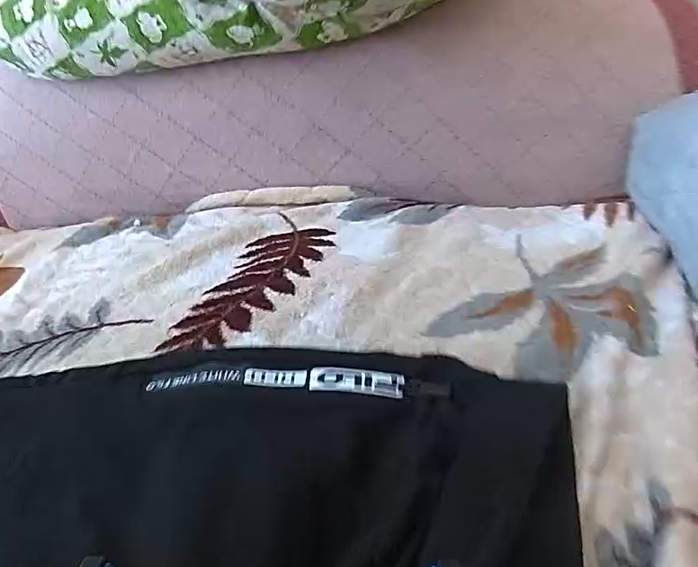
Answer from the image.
Find a pink bolster. Give the pixel, then the depth in inches.
x=323, y=98, 16.5 inches
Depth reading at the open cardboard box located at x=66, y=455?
I don't see the open cardboard box anywhere in the frame.
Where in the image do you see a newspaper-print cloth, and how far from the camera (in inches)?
I can't see the newspaper-print cloth here.
How much deeper does the white-lettered label located at x=277, y=378 sit in the image than pixel x=195, y=544?
It's 2.7 inches farther away.
